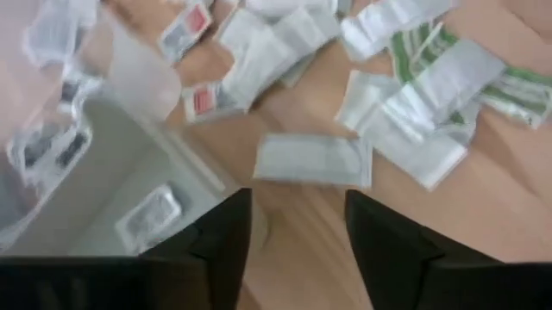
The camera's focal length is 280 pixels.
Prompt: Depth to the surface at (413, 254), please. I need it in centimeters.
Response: Maybe 6.4 cm.

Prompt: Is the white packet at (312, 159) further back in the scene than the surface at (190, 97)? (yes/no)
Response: No.

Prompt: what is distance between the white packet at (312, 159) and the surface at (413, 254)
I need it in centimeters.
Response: 14.1 cm

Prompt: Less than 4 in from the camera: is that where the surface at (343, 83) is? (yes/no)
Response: No.

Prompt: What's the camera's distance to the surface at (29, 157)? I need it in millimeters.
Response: Looks like 259 mm.

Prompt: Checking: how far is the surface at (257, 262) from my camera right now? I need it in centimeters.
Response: Estimated at 21.0 cm.

